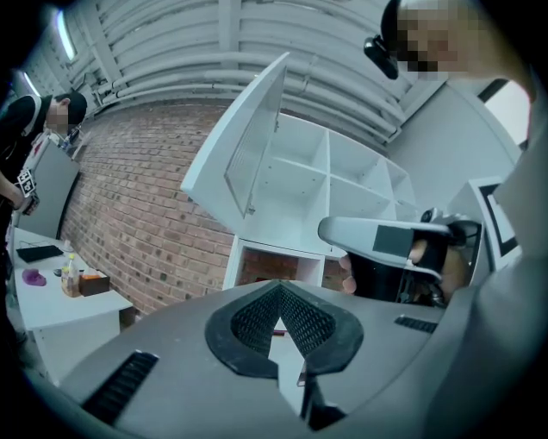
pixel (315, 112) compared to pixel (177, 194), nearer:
pixel (177, 194)
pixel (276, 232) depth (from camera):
0.65 m
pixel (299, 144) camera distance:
0.70 m
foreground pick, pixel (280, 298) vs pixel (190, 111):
pixel (280, 298)
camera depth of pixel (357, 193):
0.56 m
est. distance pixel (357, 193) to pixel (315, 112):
1.03 m
